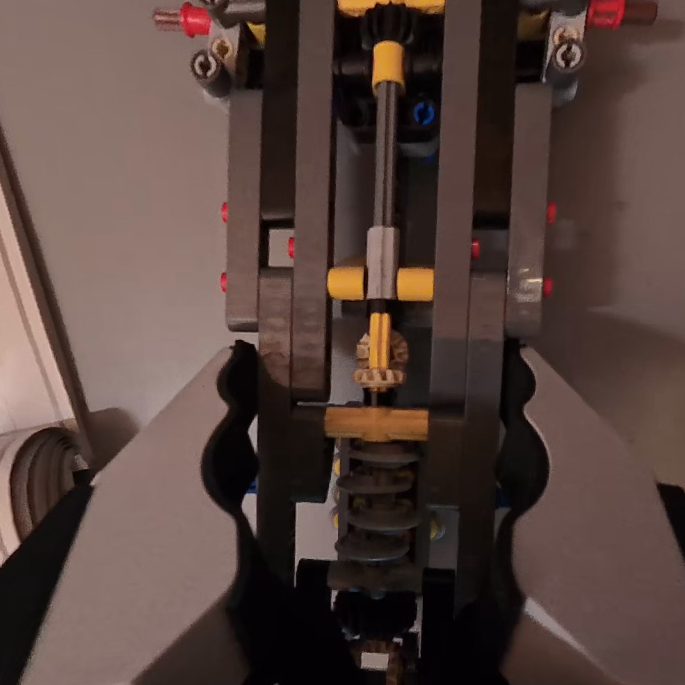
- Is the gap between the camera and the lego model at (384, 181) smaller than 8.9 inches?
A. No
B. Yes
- B
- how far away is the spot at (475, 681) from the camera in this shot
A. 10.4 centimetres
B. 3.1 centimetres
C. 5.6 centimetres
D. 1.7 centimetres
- A
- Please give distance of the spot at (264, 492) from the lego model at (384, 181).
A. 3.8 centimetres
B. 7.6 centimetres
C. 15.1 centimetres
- B
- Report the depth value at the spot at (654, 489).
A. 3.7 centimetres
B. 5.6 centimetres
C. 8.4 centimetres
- C
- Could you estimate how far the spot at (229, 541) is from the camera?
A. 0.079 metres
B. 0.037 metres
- A
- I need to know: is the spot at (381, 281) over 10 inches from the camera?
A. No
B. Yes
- A
